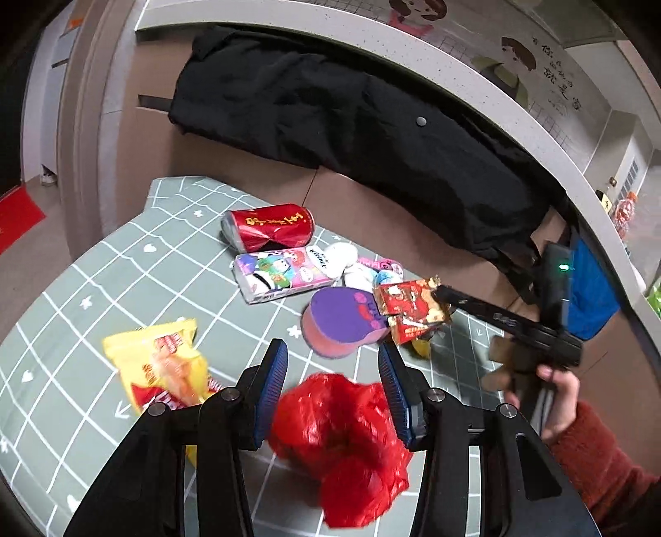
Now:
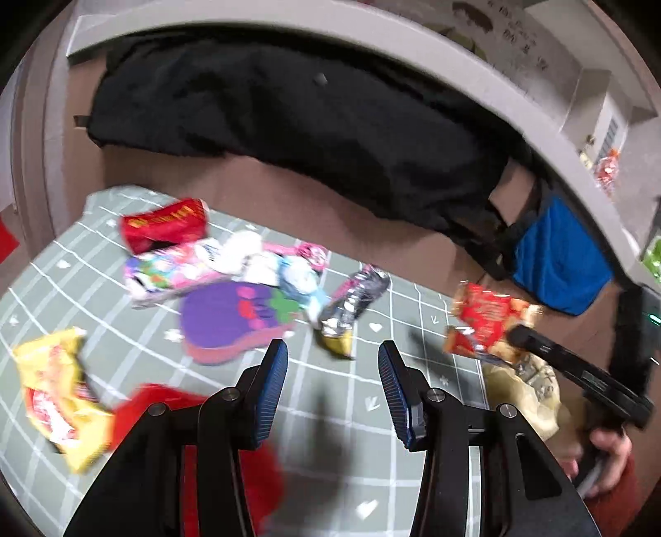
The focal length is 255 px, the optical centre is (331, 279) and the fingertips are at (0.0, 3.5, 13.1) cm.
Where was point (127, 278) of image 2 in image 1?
[245, 273]
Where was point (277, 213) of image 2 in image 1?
[357, 228]
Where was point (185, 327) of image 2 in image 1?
[316, 324]
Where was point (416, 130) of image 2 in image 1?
[489, 178]
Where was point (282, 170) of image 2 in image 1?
[370, 190]
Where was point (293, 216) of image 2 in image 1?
[371, 232]
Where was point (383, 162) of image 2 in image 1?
[464, 201]
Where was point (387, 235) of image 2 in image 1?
[447, 259]
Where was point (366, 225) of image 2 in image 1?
[431, 248]
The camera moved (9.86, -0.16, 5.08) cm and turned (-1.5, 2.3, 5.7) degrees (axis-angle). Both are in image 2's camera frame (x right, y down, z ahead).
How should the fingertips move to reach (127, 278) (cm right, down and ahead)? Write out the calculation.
In image 1: (245, 273)
Lens distortion: too large to triangulate
Estimated depth ≈ 18.4 cm
Right of the camera ≈ -19.4 cm
Down from the camera ≈ -0.1 cm
From the fingertips = (right, down, depth) - fingertips = (-19.4, -0.1, 18.4) - (0.0, 3.5, 13.1) = (-19.4, -3.6, 5.3) cm
Between the fingers? no
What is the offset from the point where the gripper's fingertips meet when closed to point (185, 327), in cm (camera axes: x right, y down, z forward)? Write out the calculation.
In image 1: (316, 324)
Lens distortion: too large to triangulate
Estimated depth ≈ 17.2 cm
Right of the camera ≈ -11.3 cm
Down from the camera ≈ 3.7 cm
From the fingertips = (right, down, depth) - fingertips = (-11.3, 3.7, 17.2) - (0.0, 3.5, 13.1) = (-11.3, 0.2, 4.1) cm
Between the fingers? no
